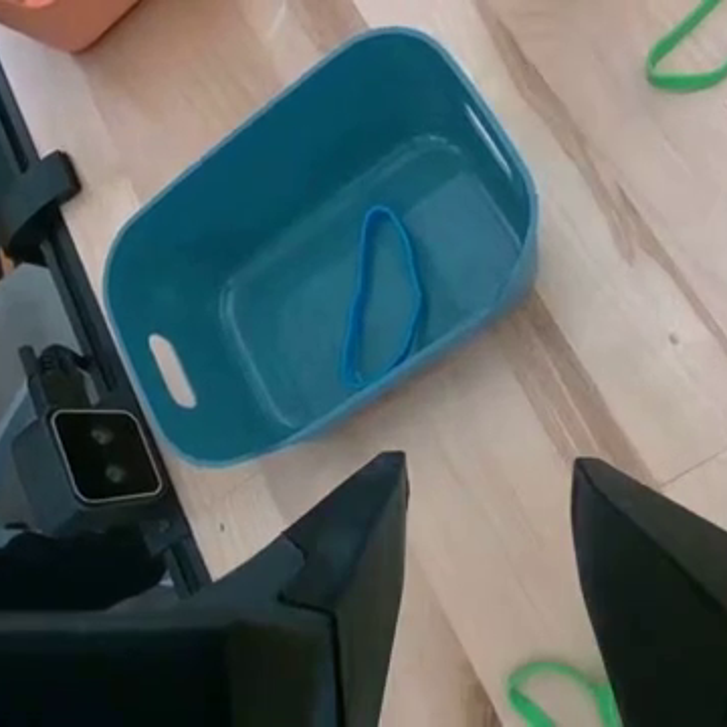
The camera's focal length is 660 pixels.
**Question:** sideways move needed to align with the blue basket at pixel (221, 255)?
**Answer:** The left-right offset of the blue basket at pixel (221, 255) with respect to the end effector is 100mm to the left.

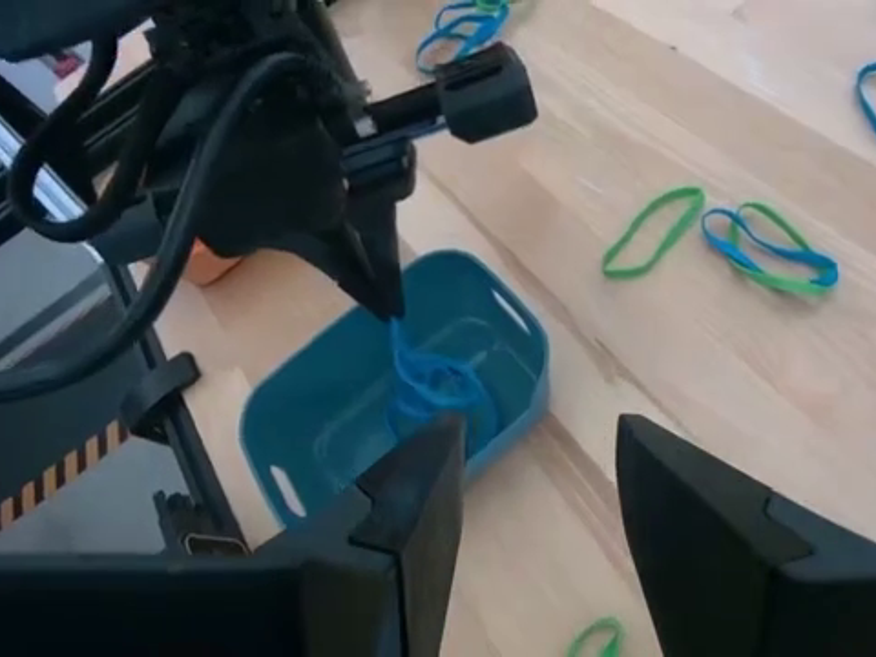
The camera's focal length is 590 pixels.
**Question:** sideways move needed to align with the blue basket at pixel (433, 387)?
**Answer:** The left-right offset of the blue basket at pixel (433, 387) with respect to the end effector is 42mm to the left.

